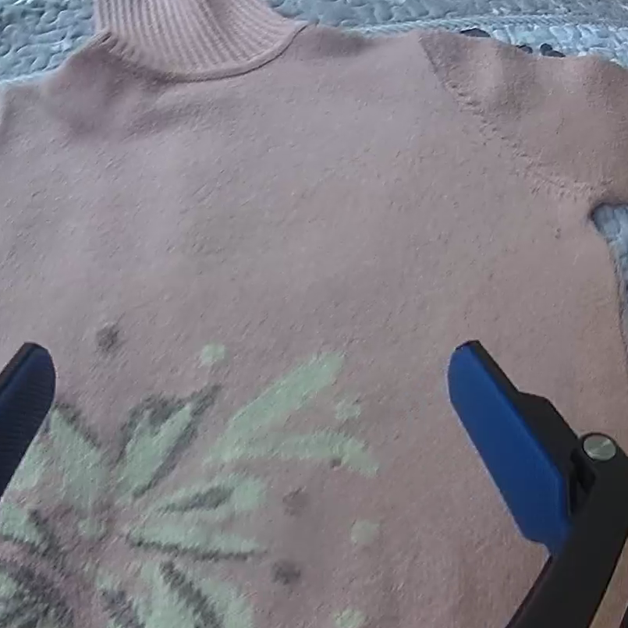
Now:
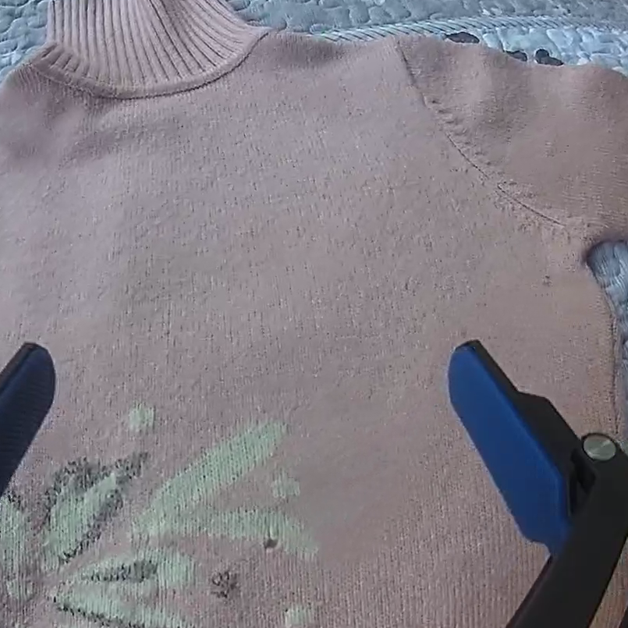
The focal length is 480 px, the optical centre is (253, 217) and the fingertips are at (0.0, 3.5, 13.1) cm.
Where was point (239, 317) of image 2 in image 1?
[296, 264]
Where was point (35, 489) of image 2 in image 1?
[111, 426]
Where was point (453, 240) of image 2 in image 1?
[477, 200]
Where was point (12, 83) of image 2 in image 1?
[72, 65]
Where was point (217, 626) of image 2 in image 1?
[289, 546]
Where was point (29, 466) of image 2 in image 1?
[105, 404]
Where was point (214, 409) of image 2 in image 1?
[280, 342]
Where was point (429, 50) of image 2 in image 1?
[448, 43]
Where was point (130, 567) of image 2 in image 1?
[205, 494]
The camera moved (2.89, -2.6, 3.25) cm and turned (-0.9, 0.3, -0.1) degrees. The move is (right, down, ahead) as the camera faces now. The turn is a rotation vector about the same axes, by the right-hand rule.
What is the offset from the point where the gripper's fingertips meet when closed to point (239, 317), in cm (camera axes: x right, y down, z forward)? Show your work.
In image 1: (296, 264)
Lens distortion: small
Without the rotation = (296, 264) rotated by (0.9, -0.3, 0.1) degrees = (293, 256)
Disparity in y = 256 − 317 = -61 px
Pixels from centre = 256 − 217 = 39 px
Depth = (focal length × move down − pixels from centre × move ahead) ÷ disparity = (480 × (-2.6) − 39 × 3.25) ÷ (-61) = (-1248 − 126.75) ÷ (-61) = -1374.75 ÷ (-61) = 22.5 cm
Right of the camera = (x − centre x) × depth ÷ focal length = (239 − 253) × 22.5 ÷ 480 = -0.7 cm
Down from the camera = (y − centre y) × depth ÷ focal length = (317 − 217) × 22.5 ÷ 480 = 4.7 cm
From the fingertips = (right, down, depth) − fingertips = (-0.7, 4.7, 22.5) − (0.0, 3.5, 13.1) = (-0.7, 1.2, 9.4) cm
Between the fingers? no
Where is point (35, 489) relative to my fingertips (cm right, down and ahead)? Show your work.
In image 1: (111, 426)
Lens distortion: too large to triangulate
Estimated depth ≈ 17.2 cm
Right of the camera ≈ -9.7 cm
Down from the camera ≈ 12.1 cm
From the fingertips = (right, down, depth) − fingertips = (-9.7, 12.1, 17.2) − (0.0, 3.5, 13.1) = (-9.7, 8.6, 4.1) cm
Between the fingers? no
